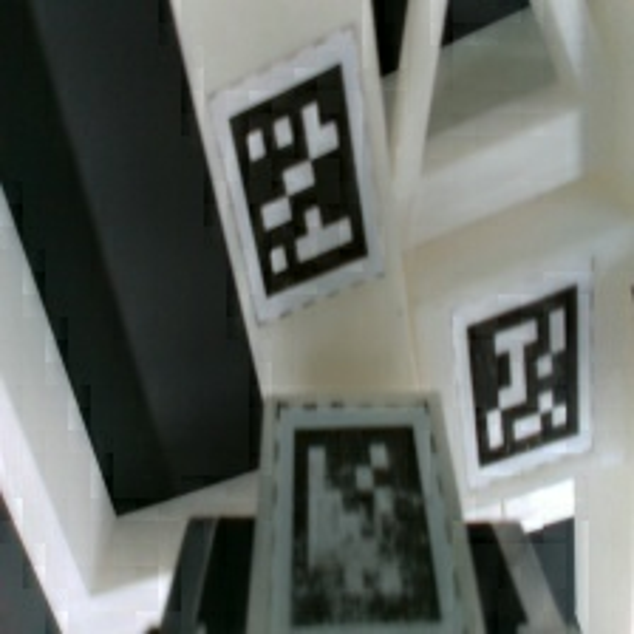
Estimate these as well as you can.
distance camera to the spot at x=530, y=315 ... 8.5 cm
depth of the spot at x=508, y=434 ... 9.2 cm
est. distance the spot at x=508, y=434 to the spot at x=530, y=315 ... 1.6 cm
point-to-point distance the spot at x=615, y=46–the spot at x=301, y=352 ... 6.3 cm
